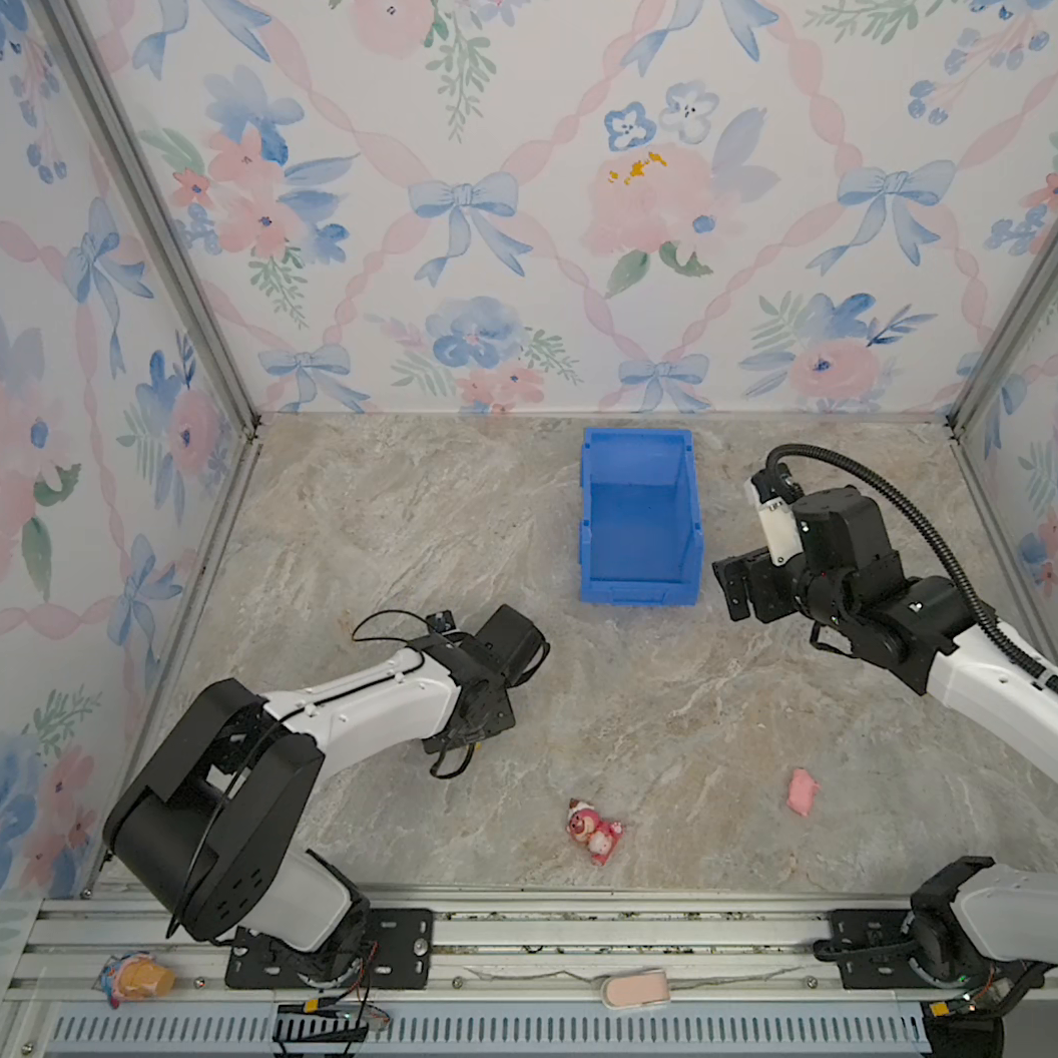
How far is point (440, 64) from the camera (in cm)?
85.4
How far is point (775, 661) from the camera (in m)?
0.963
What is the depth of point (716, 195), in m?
0.971
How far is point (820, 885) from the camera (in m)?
0.796
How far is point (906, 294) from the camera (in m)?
1.082
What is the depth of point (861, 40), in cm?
82.9
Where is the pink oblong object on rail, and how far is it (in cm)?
(636, 990), 71.3 cm
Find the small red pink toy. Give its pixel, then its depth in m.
(601, 836), 0.795 m
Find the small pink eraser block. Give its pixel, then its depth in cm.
(803, 789), 83.7 cm
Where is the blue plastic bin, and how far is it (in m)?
(627, 474), 1.109 m
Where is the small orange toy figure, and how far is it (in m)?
(136, 975), 0.714 m
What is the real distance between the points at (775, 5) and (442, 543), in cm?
76.9
